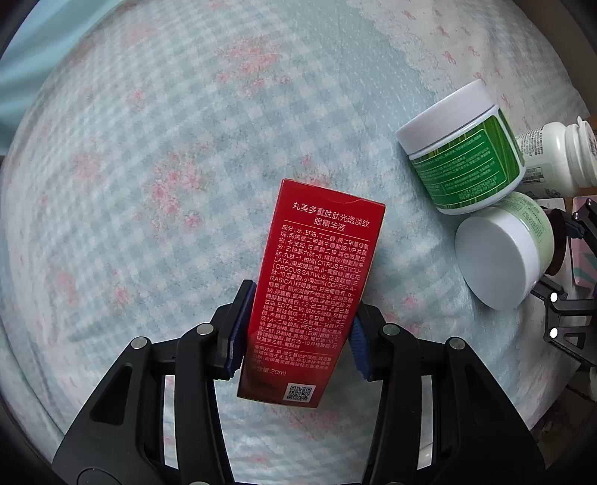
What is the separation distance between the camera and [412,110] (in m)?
0.133

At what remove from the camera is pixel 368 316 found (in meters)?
0.086

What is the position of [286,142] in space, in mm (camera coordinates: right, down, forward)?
(-8, -52, 132)

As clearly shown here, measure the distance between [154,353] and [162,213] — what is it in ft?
0.309

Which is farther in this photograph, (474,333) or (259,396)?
(474,333)

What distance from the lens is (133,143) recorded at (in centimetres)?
13.0

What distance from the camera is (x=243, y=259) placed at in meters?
0.131

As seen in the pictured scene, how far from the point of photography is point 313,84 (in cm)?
13.2

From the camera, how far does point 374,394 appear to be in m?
0.131

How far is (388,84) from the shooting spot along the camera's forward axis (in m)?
0.132

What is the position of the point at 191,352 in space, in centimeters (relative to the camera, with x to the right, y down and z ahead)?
(-3.5, 4.1, 6.2)

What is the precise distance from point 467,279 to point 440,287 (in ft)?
0.082

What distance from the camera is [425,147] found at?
98 millimetres

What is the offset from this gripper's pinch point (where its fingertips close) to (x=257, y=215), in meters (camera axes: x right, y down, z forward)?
(-0.024, -0.042, 0.001)

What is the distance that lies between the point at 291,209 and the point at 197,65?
14.9 cm

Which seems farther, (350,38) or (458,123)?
(350,38)

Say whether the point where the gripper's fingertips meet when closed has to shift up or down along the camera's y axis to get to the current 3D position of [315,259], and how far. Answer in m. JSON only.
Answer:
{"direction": "up", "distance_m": 0.024}

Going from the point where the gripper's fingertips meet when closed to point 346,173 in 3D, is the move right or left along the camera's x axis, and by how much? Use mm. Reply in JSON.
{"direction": "right", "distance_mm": 29}

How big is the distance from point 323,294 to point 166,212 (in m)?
0.111

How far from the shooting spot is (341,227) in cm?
8.4

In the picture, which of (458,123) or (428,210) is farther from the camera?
(428,210)

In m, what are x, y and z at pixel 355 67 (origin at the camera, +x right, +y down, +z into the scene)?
(0.041, -0.117, 0.132)

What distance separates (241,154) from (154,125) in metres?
0.076

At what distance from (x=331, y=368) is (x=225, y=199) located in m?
0.107

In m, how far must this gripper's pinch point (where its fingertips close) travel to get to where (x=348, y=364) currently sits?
0.065
